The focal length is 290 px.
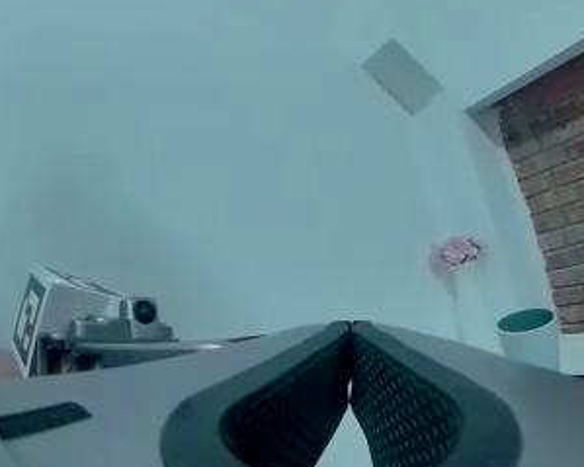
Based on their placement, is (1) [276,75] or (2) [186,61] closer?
(2) [186,61]

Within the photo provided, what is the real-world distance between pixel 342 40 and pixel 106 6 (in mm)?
641

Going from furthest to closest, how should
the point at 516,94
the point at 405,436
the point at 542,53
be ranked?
the point at 516,94 > the point at 542,53 > the point at 405,436

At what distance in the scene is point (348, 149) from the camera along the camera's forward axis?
27.34 inches

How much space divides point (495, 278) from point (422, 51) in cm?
65.1

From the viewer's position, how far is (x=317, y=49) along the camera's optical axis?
711 millimetres

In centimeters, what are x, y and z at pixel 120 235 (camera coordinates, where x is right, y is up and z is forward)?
(-29.1, -1.2, 48.9)

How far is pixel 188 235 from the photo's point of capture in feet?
1.752

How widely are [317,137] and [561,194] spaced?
2.253 feet

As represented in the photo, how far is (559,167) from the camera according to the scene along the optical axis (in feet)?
1.897

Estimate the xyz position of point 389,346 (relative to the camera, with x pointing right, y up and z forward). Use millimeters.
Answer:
(31, -38, 94)

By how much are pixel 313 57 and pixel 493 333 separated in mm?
866

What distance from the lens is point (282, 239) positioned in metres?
0.600

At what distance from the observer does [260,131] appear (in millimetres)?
616

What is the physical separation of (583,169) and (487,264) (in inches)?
14.52

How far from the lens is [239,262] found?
0.561 m

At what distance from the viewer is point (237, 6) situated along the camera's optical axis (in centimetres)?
63.6

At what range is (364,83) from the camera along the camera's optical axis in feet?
2.476

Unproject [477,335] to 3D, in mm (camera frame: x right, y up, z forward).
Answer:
(455, -281, 662)

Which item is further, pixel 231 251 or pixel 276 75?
pixel 276 75

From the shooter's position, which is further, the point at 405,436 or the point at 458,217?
the point at 458,217

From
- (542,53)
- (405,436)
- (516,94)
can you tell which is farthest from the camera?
(516,94)

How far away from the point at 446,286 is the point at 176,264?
0.643 metres
